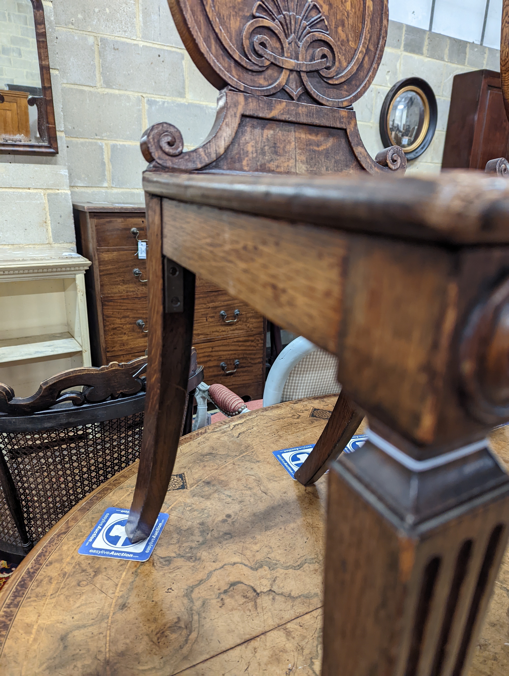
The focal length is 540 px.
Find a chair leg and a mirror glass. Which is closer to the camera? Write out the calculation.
Chair leg: pixel (161, 376), depth ≈ 68.3 cm
Mirror glass: pixel (408, 120), depth ≈ 232.2 cm
Depths: 68.3 < 232.2
Answer: chair leg
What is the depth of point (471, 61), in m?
2.459
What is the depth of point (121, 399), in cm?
97.1
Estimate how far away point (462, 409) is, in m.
0.412
